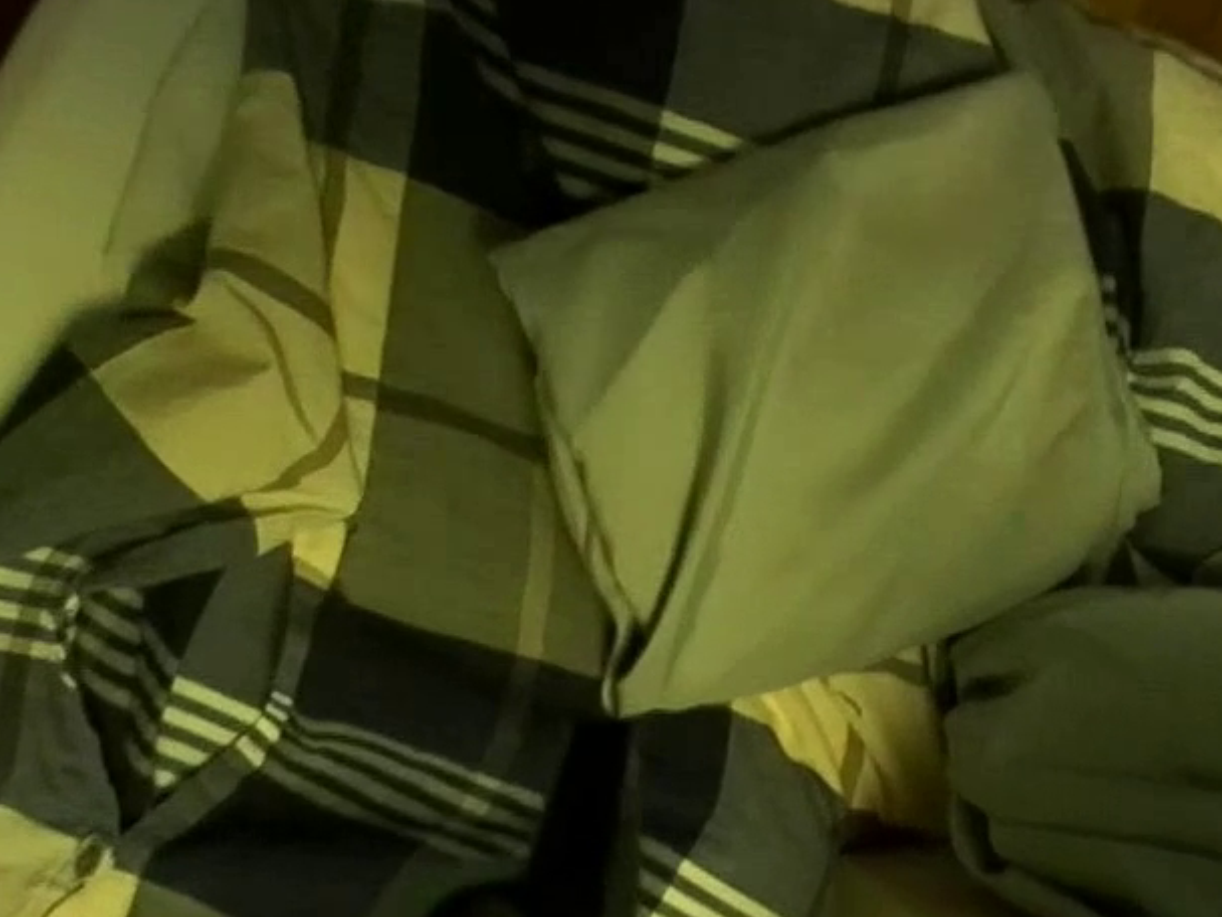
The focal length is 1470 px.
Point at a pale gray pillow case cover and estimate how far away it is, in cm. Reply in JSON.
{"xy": [835, 393], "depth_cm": 49.5}
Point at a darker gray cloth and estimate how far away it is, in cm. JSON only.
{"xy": [1158, 775], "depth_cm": 49.1}
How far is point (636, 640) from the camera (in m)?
0.51
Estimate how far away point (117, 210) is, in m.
0.51
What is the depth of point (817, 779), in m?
0.56
